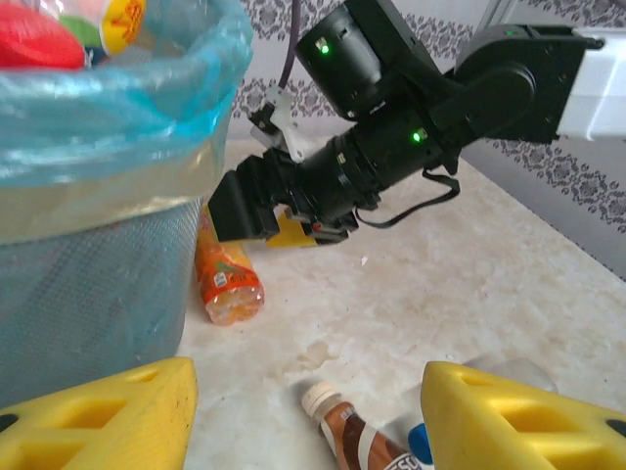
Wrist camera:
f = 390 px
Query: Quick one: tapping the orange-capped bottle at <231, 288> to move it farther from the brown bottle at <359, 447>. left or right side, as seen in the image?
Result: Right
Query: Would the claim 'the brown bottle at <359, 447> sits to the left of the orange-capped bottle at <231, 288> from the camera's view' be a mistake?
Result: Yes
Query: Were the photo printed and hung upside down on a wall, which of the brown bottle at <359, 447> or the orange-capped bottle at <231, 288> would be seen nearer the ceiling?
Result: The brown bottle
